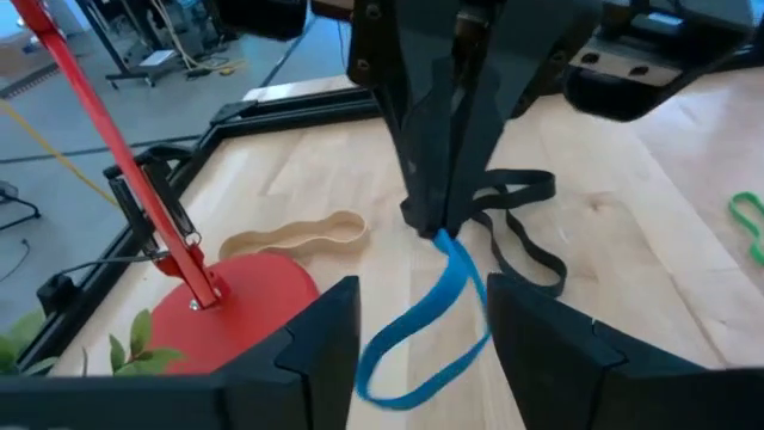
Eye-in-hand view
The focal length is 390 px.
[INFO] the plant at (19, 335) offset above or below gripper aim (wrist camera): 6 centimetres down
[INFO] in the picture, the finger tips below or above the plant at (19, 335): above
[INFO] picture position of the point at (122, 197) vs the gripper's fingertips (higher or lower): higher
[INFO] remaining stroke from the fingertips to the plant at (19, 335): 6 centimetres
